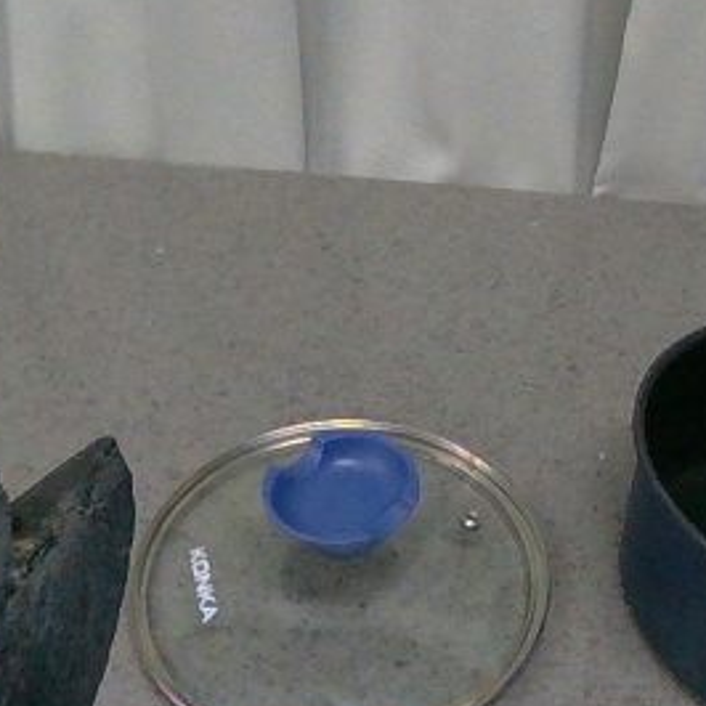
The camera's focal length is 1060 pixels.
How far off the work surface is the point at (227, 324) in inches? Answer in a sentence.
Its height is 0.0 inches.
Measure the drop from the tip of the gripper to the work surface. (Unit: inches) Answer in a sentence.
I'd estimate 11.1 inches.
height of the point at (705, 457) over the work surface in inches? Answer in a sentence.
It's 0.6 inches up.
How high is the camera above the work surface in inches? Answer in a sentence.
It's 13.9 inches up.
